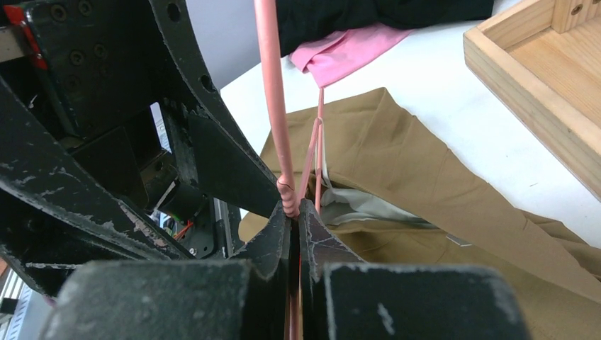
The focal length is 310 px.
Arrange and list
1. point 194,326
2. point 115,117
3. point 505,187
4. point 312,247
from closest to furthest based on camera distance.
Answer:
point 194,326
point 312,247
point 115,117
point 505,187

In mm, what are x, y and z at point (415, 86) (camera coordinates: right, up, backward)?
(161, 117, -420)

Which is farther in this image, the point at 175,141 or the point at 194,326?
the point at 175,141

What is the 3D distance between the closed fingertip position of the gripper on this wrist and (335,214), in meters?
0.180

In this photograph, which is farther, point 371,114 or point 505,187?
point 371,114

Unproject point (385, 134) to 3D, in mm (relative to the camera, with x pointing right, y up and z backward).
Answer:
(102, 42, -359)

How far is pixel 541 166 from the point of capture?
0.298 metres

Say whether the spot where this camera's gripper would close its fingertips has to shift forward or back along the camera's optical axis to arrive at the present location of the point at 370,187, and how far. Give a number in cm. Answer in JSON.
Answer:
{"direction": "forward", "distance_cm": 16.2}

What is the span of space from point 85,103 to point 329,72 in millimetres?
433

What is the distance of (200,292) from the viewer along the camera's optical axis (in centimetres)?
3.2

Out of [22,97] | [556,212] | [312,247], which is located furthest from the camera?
[556,212]

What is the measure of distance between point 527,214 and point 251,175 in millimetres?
268

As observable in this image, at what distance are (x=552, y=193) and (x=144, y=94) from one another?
13.52 inches

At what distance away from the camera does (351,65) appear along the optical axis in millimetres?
494

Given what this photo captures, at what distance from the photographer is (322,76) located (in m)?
0.512

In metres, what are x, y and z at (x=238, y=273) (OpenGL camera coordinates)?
(-0.007, -0.011, -0.034)

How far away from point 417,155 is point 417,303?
318mm

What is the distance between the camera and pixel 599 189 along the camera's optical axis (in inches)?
10.15

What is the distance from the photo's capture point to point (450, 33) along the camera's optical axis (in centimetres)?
43.7

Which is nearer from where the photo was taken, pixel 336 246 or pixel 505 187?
pixel 336 246

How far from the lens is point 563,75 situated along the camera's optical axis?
0.327 metres

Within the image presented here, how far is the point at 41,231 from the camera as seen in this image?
0.111 m

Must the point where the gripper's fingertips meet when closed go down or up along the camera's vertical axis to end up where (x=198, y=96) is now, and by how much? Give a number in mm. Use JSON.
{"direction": "up", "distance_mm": 50}

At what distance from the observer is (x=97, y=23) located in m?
0.115

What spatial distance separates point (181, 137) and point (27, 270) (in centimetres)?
8.0

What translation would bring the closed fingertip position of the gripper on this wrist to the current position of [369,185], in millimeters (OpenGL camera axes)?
(75, 2, -170)
